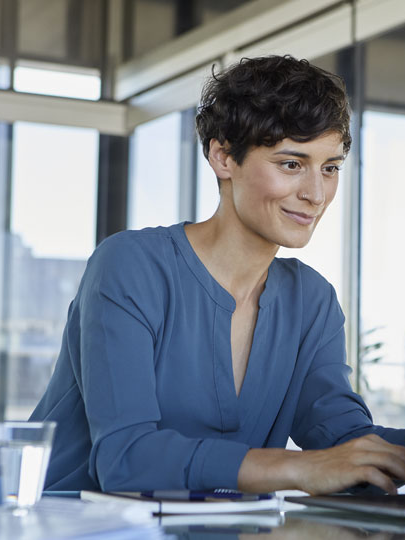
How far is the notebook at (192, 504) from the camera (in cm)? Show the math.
Edges: (83, 500), (280, 503)
Actual size across the view ~ 16.9 cm
Size in the image = sqrt((280 - 83)**2 + (503 - 500)**2) = 197 px
Focal length ~ 1090 px
Distance from the camera = focal length * actual size / size in the image = 1090 * 16.9 / 197 = 93.5 cm
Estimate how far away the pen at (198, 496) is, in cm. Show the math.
Edges: (139, 495), (274, 496)
Actual size across the view ~ 12.2 cm
Size in the image = sqrt((274 - 139)**2 + (496 - 495)**2) = 135 px
Distance from the camera = focal length * actual size / size in the image = 1090 * 12.2 / 135 = 98.5 cm
